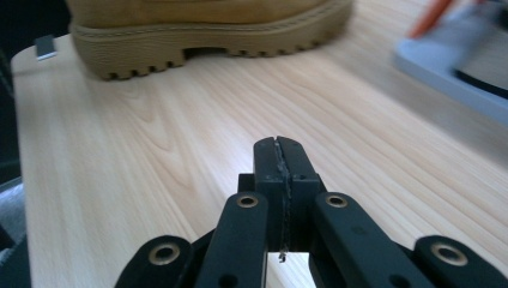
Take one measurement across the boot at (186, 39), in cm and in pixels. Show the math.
Physical size ~ 23.9 cm
Endpoints: (73, 39), (327, 39)
Apparent size = 327 - 73 = 254 px
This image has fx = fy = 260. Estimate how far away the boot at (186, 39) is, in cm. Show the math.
Distance from the camera = focal length * physical size / apparent size = 260 * 23.9 / 254 = 24.5 cm
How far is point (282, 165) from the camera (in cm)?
8.2
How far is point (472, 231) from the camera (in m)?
0.143
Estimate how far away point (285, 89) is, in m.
0.229
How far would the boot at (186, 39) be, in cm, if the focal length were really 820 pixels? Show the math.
Distance from the camera = focal length * physical size / apparent size = 820 * 23.9 / 254 = 77.2 cm
